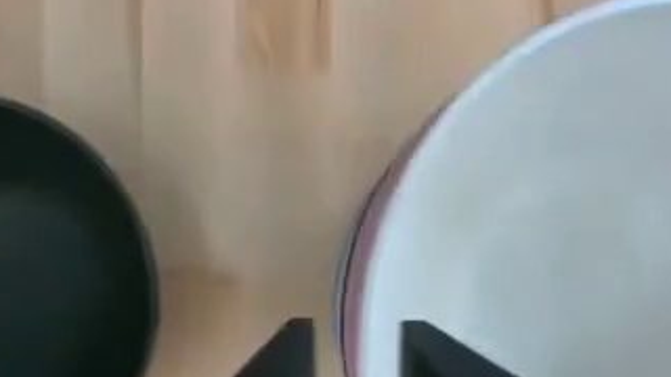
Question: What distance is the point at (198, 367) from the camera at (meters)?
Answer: 0.303

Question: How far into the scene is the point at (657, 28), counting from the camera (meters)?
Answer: 0.175

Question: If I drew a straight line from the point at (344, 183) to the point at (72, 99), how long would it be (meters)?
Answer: 0.131

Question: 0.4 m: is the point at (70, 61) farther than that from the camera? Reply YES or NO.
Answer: NO

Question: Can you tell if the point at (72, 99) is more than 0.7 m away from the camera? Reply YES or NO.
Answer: NO

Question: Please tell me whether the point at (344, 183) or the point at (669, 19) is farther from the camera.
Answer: point at (344, 183)

